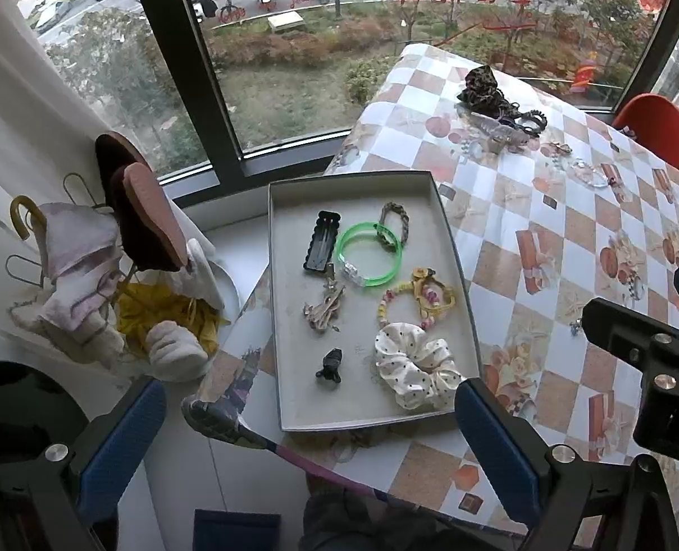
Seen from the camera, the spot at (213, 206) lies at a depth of 1008 mm.
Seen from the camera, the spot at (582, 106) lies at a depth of 998 mm.
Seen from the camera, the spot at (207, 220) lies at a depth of 1057 mm.
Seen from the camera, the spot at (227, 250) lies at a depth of 1091 mm.
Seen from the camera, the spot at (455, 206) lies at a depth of 454 mm.
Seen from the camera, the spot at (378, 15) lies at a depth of 646 mm.
